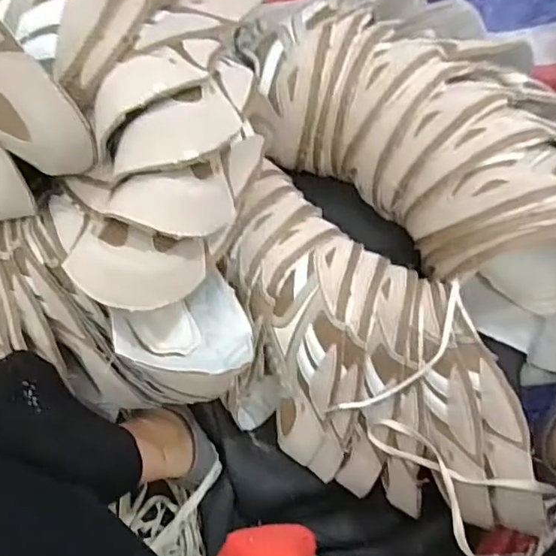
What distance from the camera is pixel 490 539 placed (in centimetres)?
62.9

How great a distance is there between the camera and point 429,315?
53.5 cm

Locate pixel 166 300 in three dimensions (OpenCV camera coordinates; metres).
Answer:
(-0.090, 0.020, 0.425)

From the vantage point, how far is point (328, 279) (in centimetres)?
53.8

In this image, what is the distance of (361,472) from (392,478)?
0.031 m

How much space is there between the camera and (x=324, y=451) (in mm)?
562

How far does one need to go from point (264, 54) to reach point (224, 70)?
0.343 ft

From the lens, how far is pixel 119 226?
430mm

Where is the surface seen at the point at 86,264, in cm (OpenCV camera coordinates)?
(-14.8, -0.8, 41.0)

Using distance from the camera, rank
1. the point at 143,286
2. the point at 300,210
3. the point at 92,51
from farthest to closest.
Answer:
the point at 300,210
the point at 92,51
the point at 143,286

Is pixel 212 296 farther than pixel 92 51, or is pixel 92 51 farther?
pixel 212 296

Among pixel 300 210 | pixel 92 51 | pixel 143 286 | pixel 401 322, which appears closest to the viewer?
pixel 143 286

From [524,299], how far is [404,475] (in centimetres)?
24.0

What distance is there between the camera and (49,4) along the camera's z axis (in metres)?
0.453

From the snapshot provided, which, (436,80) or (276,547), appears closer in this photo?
(276,547)

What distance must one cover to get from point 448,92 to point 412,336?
219 mm

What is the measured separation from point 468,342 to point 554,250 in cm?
16.3

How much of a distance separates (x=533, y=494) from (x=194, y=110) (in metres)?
0.411

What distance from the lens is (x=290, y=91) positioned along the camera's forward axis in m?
0.572

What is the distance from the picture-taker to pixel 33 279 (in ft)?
1.608

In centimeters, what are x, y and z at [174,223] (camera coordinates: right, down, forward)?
(-7.8, -3.7, 40.7)

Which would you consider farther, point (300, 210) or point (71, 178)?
point (300, 210)

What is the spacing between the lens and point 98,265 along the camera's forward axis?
408 mm
